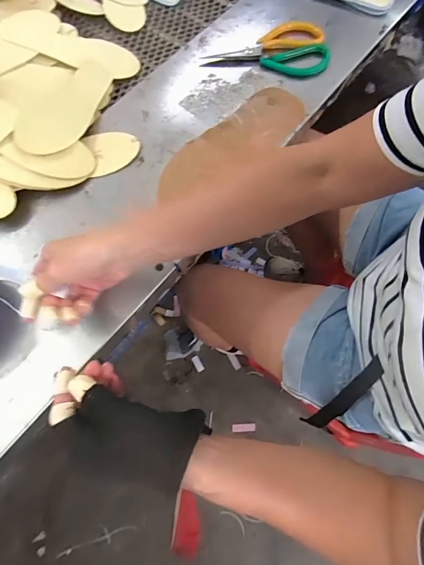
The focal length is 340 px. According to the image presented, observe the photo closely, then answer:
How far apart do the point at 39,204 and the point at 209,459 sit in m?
0.354

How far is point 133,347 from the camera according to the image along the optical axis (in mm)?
1054

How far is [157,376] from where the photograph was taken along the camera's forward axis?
3.536 ft

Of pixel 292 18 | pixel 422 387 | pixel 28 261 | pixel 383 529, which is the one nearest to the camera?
pixel 422 387

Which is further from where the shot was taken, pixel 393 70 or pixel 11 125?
pixel 393 70

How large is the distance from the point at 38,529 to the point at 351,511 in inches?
40.02

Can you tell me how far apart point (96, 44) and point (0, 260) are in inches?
13.93

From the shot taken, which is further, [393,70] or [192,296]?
[393,70]

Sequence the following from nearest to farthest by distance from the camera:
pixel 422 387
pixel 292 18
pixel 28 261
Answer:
1. pixel 422 387
2. pixel 28 261
3. pixel 292 18

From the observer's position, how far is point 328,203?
0.317 m

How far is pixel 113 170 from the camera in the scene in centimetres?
44.3

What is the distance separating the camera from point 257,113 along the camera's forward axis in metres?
0.445

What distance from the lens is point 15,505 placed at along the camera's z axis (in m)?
1.008

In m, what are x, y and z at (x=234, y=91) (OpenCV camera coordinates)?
(0.033, -0.282, 0.461)

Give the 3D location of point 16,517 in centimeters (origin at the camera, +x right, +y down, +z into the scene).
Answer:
(-50.7, 60.4, 100.3)

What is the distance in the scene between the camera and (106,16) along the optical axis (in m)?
0.536

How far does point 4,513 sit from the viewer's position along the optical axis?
3.270ft

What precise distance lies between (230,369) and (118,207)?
768 mm

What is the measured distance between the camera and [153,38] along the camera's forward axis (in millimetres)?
532

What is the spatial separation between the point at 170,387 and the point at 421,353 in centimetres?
91.6

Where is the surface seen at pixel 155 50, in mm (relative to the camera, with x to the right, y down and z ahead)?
(-94, -387, 522)

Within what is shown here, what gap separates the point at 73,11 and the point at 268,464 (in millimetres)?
712

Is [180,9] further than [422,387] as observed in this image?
Yes
